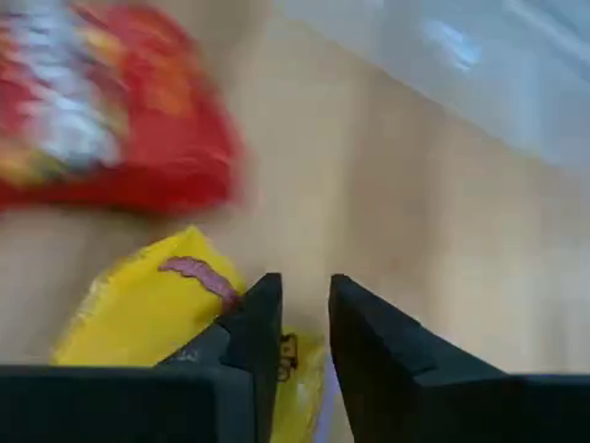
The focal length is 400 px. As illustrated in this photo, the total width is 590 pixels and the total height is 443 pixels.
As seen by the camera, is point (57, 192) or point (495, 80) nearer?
point (57, 192)

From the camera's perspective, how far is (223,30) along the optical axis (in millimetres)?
157

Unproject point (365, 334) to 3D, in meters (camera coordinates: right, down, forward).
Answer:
(0.013, 0.021, 0.076)

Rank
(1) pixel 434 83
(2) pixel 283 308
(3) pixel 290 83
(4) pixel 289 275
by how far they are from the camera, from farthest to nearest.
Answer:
(1) pixel 434 83
(3) pixel 290 83
(4) pixel 289 275
(2) pixel 283 308

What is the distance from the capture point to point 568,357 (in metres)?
0.164

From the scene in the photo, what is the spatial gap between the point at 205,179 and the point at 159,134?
1.7 centimetres

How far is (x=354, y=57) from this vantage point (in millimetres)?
185

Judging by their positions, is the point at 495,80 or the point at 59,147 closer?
the point at 59,147

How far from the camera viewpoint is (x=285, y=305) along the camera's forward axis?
0.278ft

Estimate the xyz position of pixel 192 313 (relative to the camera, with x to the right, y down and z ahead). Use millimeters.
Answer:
(-24, 22, 92)

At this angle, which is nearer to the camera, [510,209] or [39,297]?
[39,297]

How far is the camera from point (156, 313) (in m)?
0.089

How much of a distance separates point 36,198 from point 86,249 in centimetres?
1.8

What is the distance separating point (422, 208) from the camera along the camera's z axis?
0.164 meters

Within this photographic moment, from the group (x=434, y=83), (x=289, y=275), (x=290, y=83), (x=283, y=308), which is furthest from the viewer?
(x=434, y=83)

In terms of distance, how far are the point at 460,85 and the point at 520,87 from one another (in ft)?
0.108

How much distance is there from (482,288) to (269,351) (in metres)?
0.123

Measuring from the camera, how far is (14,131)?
0.298 ft

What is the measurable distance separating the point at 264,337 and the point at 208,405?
0.035 meters

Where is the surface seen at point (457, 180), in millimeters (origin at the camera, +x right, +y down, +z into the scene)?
(71, -18, 181)

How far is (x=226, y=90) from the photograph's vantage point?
0.145 metres

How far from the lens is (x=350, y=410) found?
0.290 feet

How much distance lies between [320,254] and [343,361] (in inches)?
1.85
